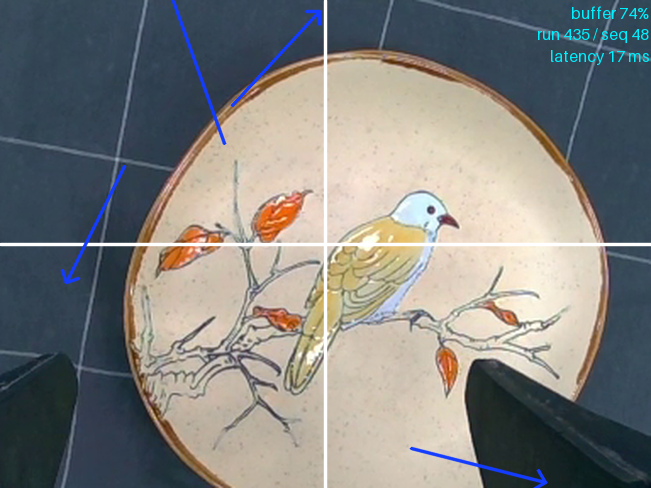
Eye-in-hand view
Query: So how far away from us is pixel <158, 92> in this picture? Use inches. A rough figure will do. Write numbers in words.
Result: eleven inches
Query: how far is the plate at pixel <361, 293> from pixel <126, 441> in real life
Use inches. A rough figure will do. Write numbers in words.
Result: five inches
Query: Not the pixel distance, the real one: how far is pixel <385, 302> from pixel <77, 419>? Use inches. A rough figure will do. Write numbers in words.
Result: six inches
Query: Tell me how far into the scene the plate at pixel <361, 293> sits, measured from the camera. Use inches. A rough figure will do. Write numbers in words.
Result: eleven inches
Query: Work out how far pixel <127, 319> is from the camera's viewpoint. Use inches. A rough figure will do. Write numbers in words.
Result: ten inches
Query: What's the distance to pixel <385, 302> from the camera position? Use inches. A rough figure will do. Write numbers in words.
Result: eleven inches
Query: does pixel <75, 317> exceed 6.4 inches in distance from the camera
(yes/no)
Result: yes
